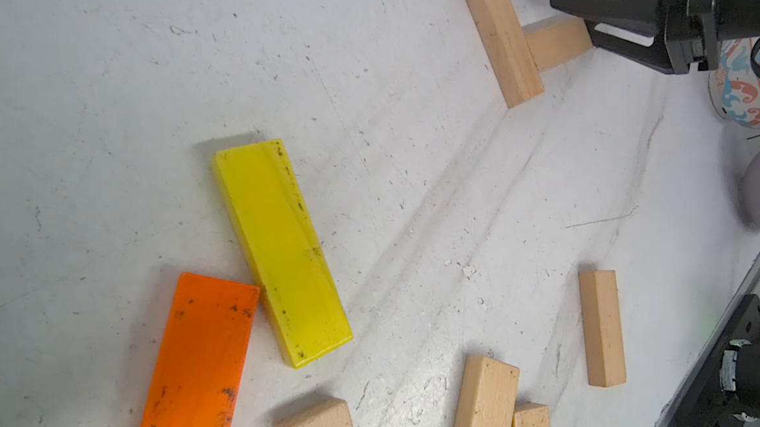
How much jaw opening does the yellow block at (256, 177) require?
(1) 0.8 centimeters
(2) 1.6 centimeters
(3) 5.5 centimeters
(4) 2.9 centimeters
(4)
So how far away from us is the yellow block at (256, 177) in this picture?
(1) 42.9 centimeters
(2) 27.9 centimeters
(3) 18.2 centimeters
(3)
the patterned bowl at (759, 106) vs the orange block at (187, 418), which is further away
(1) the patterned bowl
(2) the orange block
(1)
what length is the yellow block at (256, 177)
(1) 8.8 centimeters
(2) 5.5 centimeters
(1)
